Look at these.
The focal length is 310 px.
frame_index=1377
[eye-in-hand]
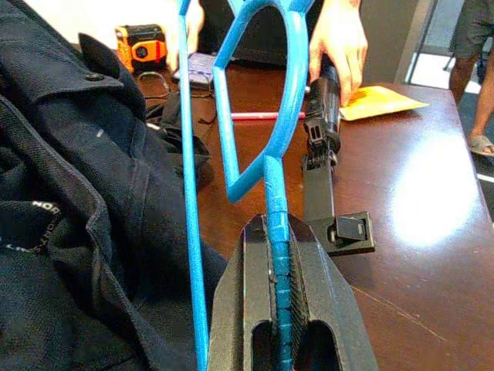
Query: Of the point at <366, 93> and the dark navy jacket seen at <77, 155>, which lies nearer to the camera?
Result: The dark navy jacket seen at <77, 155>
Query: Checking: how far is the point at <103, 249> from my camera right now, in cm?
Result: 14.8 centimetres
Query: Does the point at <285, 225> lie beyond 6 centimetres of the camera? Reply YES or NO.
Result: YES
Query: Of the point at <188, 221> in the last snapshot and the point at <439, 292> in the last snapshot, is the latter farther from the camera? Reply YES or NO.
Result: YES
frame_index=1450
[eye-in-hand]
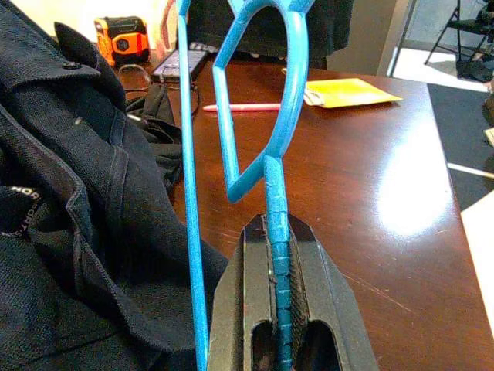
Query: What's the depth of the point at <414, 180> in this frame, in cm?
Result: 33.7 centimetres
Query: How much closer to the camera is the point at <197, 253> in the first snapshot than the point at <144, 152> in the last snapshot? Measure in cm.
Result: 9.5 centimetres
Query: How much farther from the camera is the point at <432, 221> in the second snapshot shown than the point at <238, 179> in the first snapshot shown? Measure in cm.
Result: 16.0 centimetres
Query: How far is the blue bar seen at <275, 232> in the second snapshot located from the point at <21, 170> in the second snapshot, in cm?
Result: 15.6 centimetres
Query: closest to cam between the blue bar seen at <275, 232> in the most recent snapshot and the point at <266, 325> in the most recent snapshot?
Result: The point at <266, 325> in the most recent snapshot
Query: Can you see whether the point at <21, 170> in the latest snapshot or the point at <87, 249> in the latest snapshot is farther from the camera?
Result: The point at <21, 170> in the latest snapshot
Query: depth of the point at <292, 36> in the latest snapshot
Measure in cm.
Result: 10.2 centimetres
